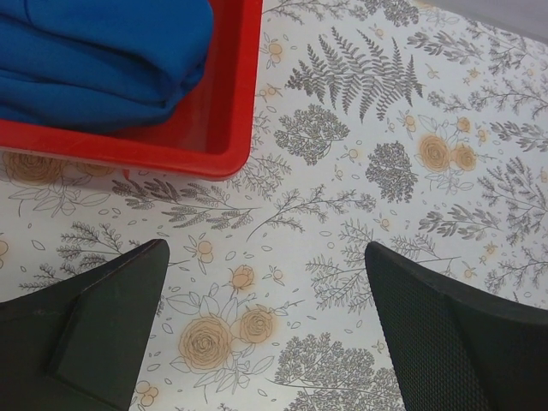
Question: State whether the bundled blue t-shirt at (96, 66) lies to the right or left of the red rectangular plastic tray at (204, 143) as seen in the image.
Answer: left

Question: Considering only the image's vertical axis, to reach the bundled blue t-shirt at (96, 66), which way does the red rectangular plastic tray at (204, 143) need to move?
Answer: up

